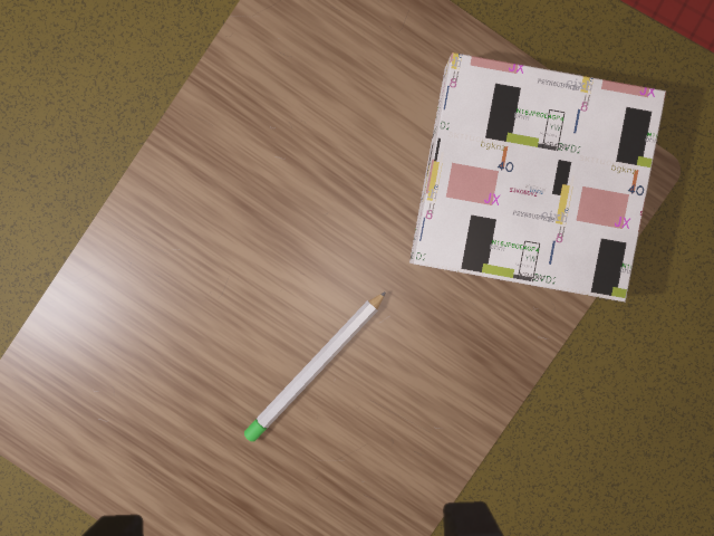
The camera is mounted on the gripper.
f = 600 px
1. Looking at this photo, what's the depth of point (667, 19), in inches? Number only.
42.5
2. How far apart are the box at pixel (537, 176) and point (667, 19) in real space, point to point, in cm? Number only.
93.8
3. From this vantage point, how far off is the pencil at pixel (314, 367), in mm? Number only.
386
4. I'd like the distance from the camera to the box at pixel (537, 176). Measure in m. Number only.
0.360
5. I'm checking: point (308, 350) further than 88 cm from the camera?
nope
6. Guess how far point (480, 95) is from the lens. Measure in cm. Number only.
35.8
